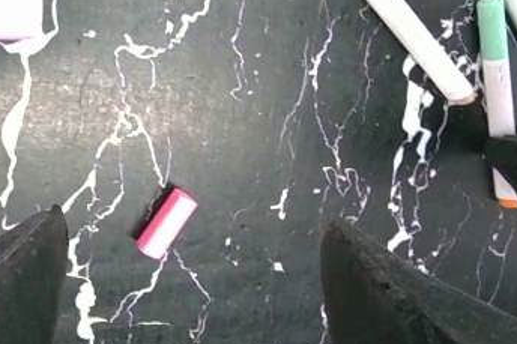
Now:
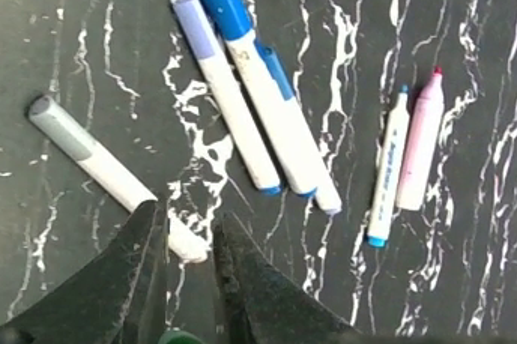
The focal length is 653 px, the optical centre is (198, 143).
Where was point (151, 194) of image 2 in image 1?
[424, 29]
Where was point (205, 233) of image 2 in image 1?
[473, 77]
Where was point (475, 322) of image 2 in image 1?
out of view
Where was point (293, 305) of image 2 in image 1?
on the gripper
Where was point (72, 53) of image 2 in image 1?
out of view
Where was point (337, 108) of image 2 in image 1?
out of view
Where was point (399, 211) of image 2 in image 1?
out of view
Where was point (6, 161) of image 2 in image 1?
out of view
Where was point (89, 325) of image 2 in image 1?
on the gripper
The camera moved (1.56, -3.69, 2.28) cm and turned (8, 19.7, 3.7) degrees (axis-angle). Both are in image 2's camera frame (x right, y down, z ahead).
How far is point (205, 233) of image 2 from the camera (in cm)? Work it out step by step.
Same point in image 1: (473, 77)
Lens distortion: small
With the camera's turn undone = (473, 77) rotated by (-8, -19.7, -3.7) degrees = (231, 162)
Parallax in y = 162 − 233 = -71 px
Pixels from centre = 162 − 143 = 19 px
Depth = (focal length × move down − pixels from centre × move ahead) / parallax = (653 × (-3.69) − 19 × 2.28) / (-71) = (-2409.57 − 43.32) / (-71) = -2452.89 / (-71) = 34.5 cm
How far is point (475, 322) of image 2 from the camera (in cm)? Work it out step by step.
Same point in image 1: out of view, so can't triangulate
Depth ≈ 60.8 cm
